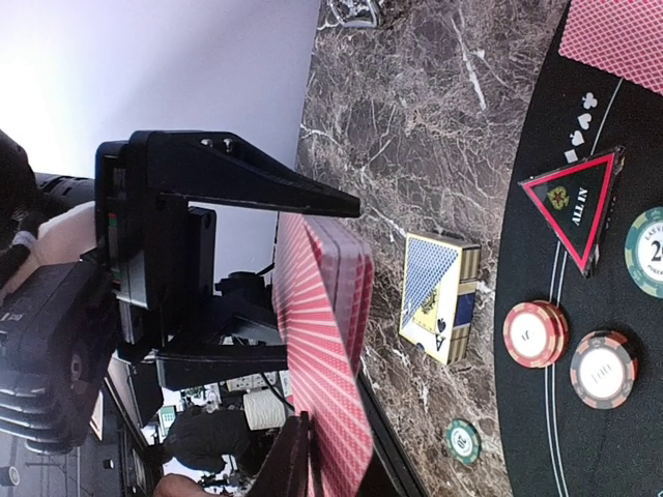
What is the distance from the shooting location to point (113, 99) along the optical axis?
0.469 meters

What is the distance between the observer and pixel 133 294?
0.127 m

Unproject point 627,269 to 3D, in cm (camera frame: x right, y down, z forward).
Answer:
(15.1, 1.0, 13.0)

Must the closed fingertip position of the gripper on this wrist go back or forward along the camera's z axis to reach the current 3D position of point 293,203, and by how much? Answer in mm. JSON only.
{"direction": "forward", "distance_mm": 31}

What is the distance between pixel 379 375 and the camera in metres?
0.374

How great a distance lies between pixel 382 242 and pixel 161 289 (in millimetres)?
255

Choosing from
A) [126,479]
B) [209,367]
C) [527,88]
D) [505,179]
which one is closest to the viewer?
[209,367]

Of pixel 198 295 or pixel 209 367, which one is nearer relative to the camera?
pixel 209 367

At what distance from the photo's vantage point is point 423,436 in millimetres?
299

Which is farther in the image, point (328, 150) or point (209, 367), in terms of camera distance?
point (328, 150)

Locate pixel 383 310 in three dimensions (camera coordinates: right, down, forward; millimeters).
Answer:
(64, 64, 362)

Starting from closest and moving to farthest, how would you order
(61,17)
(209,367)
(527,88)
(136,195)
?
1. (136,195)
2. (209,367)
3. (527,88)
4. (61,17)

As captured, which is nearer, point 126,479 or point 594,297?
point 594,297

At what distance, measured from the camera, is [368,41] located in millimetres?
343

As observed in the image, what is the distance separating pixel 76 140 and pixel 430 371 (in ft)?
2.025

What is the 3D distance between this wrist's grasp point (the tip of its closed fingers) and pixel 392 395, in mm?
289

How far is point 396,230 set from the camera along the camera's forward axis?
333mm

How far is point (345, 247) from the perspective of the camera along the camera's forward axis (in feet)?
0.315

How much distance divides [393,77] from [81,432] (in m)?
0.346

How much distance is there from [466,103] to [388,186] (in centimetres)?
12.4

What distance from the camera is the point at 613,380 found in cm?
12.7

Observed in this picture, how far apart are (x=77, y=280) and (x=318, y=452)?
0.266 feet

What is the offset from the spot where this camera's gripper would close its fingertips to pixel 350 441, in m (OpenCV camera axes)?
(0.005, -0.013, -0.030)

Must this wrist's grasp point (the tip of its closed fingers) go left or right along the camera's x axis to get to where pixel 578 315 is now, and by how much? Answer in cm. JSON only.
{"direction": "right", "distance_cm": 14.1}

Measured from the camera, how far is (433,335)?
0.255 meters

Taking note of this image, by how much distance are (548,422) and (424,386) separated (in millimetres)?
138

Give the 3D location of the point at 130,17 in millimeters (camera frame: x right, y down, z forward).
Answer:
(-289, -349, 401)
